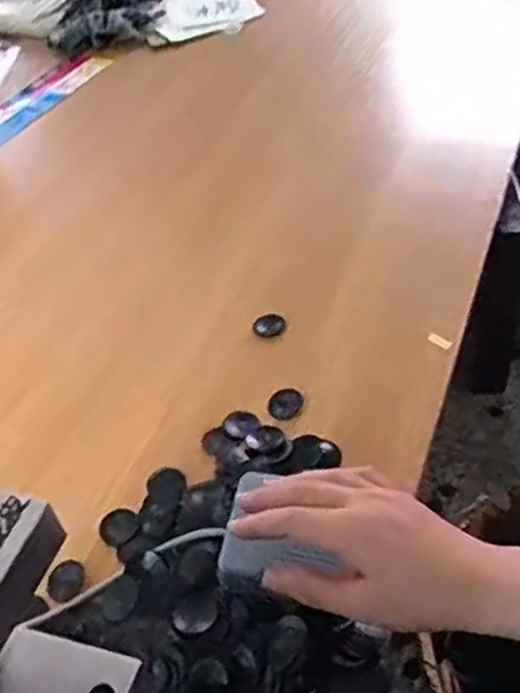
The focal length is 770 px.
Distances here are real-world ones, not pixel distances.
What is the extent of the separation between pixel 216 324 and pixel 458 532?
346 mm

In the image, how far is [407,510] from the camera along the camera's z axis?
1.370ft

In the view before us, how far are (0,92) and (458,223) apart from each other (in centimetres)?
67.7

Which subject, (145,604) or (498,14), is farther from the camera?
(498,14)

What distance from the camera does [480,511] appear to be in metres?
0.98

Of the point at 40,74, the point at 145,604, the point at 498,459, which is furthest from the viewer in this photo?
the point at 498,459

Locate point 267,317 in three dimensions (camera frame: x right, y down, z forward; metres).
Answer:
(0.007, -0.025, 0.704)

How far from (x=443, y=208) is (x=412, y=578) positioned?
0.55 m

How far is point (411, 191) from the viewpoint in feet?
2.86

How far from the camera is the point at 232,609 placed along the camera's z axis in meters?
0.49

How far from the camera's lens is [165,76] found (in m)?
1.17

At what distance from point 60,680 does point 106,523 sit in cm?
24.6

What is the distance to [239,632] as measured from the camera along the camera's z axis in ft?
1.55

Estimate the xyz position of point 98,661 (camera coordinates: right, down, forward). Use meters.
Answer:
(-0.069, 0.135, 0.324)

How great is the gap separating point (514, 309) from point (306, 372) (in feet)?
2.96

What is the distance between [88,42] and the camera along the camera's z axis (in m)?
1.17

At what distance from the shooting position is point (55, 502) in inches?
23.32

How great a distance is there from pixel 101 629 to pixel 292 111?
85.0 centimetres

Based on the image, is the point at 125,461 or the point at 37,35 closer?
the point at 125,461

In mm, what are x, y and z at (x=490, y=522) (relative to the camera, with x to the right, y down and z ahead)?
(298, 228, 971)

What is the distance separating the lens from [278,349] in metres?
0.67

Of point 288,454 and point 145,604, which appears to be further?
point 288,454

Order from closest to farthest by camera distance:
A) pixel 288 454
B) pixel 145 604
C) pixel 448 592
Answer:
pixel 448 592 → pixel 145 604 → pixel 288 454
